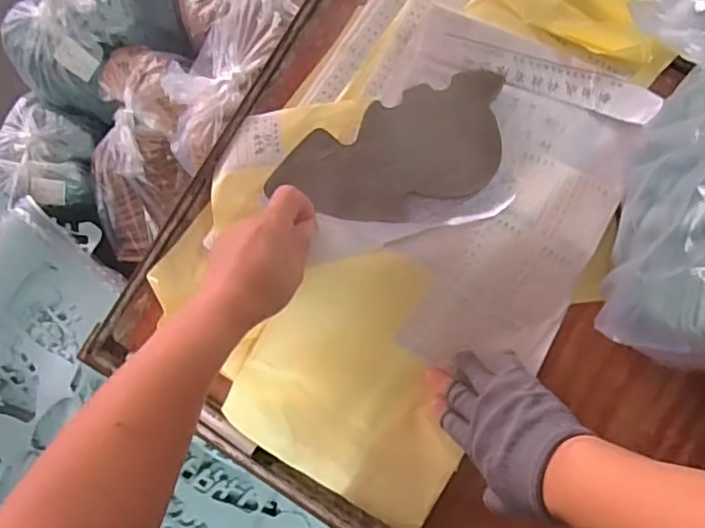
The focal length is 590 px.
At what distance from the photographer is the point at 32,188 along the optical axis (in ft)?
3.787

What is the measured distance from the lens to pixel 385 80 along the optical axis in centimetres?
52.0

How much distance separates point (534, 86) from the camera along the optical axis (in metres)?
0.507

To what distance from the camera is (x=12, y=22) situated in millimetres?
1047

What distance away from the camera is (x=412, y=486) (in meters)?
0.503

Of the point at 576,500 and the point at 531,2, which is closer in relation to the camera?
the point at 576,500

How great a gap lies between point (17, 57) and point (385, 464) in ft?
3.378

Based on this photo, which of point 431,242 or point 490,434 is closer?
point 490,434

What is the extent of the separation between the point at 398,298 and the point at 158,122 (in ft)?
2.427

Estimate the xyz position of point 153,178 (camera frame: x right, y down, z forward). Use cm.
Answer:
(-37.2, -16.1, 110.4)

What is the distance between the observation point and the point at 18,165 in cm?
116.4

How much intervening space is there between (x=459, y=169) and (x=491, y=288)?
102 mm

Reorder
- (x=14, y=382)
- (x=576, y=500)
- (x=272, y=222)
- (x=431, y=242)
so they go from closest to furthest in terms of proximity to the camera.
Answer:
(x=576, y=500), (x=272, y=222), (x=431, y=242), (x=14, y=382)

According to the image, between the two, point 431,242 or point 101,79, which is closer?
point 431,242

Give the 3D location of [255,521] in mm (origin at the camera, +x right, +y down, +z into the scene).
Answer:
(-155, 411, 945)

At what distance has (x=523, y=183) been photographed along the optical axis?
0.489 metres

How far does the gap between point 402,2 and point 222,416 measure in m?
0.403

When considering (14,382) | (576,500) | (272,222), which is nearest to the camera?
(576,500)

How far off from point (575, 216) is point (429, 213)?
0.120 metres

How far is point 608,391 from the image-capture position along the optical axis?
1.624 ft

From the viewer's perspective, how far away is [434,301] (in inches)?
19.52

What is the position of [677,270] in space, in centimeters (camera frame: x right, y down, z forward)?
(18.3, 0.4, 33.4)

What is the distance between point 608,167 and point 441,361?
214 millimetres
